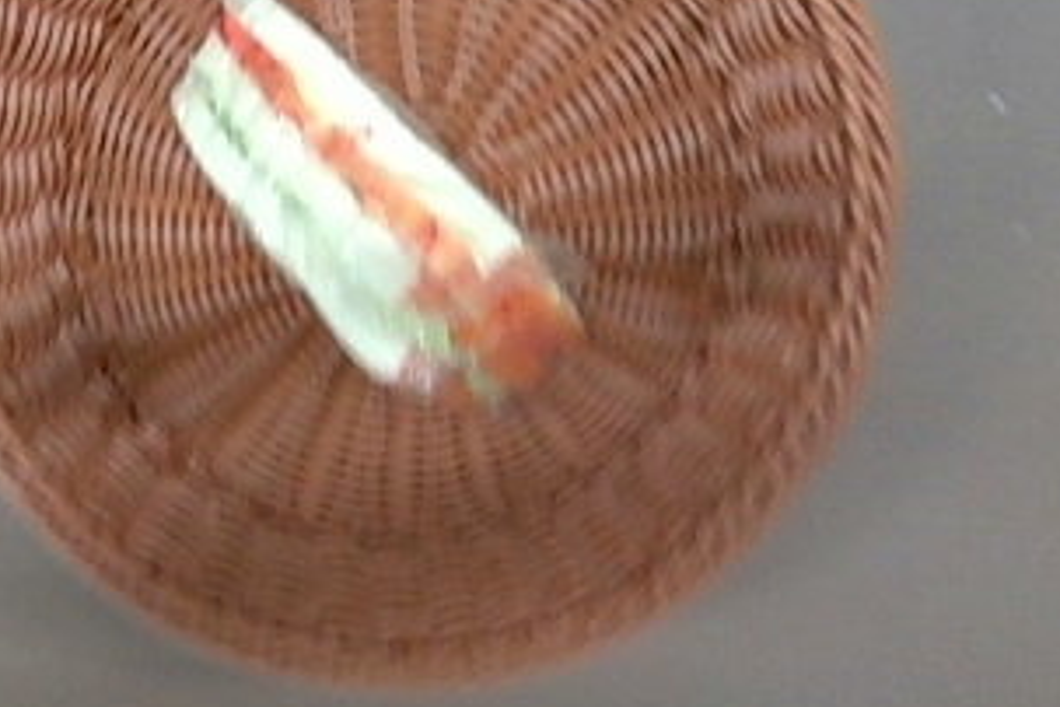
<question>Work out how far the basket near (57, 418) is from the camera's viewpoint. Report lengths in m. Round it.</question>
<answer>0.45m</answer>
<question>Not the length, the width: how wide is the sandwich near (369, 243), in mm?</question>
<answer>52mm</answer>
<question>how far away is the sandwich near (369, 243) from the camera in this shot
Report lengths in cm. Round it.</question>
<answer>34cm</answer>
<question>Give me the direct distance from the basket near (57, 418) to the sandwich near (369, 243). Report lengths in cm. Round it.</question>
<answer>15cm</answer>
